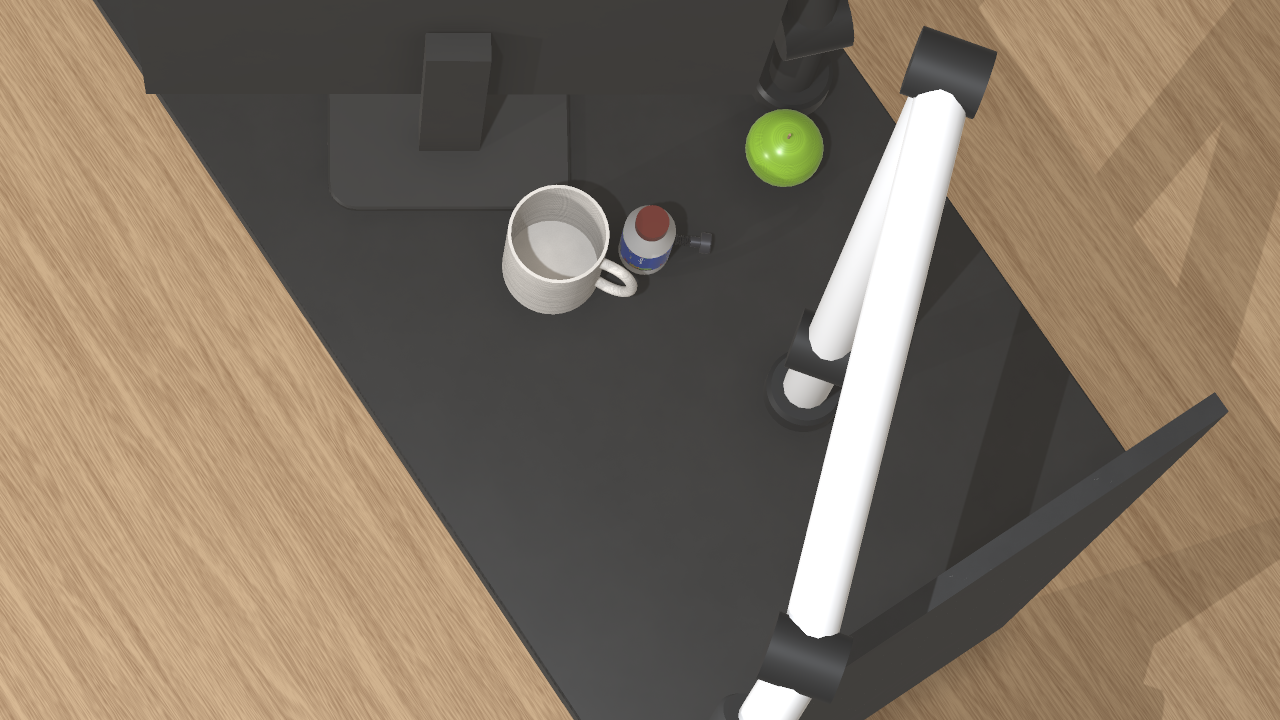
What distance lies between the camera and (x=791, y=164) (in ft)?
11.520

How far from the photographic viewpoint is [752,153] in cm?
352.3

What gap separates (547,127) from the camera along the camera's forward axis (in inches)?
139.85

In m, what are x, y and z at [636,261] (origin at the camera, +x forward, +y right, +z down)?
(3.500, -0.003, -0.089)

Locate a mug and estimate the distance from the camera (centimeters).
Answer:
(559, 251), 353.3 centimeters

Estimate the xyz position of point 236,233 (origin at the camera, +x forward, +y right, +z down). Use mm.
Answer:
(4385, -455, -143)

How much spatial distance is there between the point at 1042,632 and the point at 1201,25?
746mm

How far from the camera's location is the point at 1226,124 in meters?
4.507

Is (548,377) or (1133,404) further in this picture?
(1133,404)

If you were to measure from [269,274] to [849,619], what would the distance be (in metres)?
1.131

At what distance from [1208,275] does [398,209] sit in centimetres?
128.0

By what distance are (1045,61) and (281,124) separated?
1257mm

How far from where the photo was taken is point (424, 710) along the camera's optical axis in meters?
4.279

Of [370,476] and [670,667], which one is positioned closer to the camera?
[670,667]

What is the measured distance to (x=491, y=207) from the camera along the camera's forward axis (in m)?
3.532

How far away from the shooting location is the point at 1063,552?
12.086 ft

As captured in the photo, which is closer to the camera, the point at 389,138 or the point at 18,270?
the point at 389,138

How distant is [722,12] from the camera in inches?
127.98
